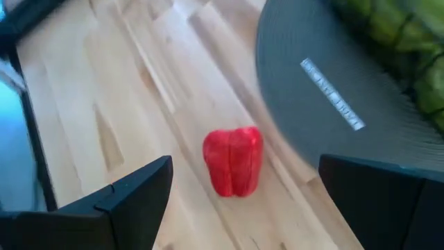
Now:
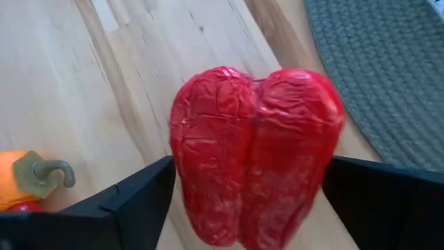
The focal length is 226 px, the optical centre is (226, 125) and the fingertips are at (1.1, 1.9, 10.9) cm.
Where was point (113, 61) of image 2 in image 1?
[175, 126]
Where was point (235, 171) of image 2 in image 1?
[226, 165]
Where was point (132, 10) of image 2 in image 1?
[182, 100]
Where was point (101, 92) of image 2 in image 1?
[171, 140]
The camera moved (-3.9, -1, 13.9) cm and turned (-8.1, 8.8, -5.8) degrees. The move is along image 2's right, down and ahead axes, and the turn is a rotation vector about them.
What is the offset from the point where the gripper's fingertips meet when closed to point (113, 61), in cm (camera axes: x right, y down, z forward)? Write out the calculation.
Same point in image 1: (175, 126)
Lens distortion: small
Corrected for the turn = (175, 126) rotated by (8.1, -8.8, 5.8) degrees = (138, 86)
Disparity in x = 138 - 113 = 25 px
Pixels from centre = 138 - 226 = -88 px
Depth = (focal length * move right - pixels from centre * move ahead) / disparity = (226 * (-3.9) - (-88) * 13.9) / 25 = (-881.4 - (-1223.2)) / 25 = 341.8 / 25 = 13.7 cm
Right of the camera = (x - centre x) * depth / focal length = (113 - 226) * 13.7 / 226 = -6.8 cm
Down from the camera = (y - centre y) * depth / focal length = (61 - 125) * 13.7 / 226 = -3.9 cm
From the fingertips = (right, down, depth) - fingertips = (-6.8, -3.9, 13.7) - (1.1, 1.9, 10.9) = (-7.9, -5.8, 2.8) cm
Between the fingers? no
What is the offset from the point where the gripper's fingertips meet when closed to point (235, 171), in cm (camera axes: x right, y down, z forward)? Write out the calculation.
Same point in image 1: (226, 165)
Lens distortion: small
Corrected for the turn = (226, 165) rotated by (8.1, -8.8, 5.8) degrees = (189, 131)
Disparity in x = 189 - 235 = -46 px
Pixels from centre = 189 - 226 = -37 px
Depth = (focal length * move right - pixels from centre * move ahead) / disparity = (226 * (-3.9) - (-37) * 13.9) / (-46) = (-881.4 - (-514.3)) / (-46) = -367.1 / (-46) = 8.0 cm
Right of the camera = (x - centre x) * depth / focal length = (235 - 226) * 8.0 / 226 = 0.3 cm
Down from the camera = (y - centre y) * depth / focal length = (171 - 125) * 8.0 / 226 = 1.6 cm
From the fingertips = (right, down, depth) - fingertips = (0.3, 1.6, 8.0) - (1.1, 1.9, 10.9) = (-0.8, -0.3, -2.9) cm
Between the fingers? maybe
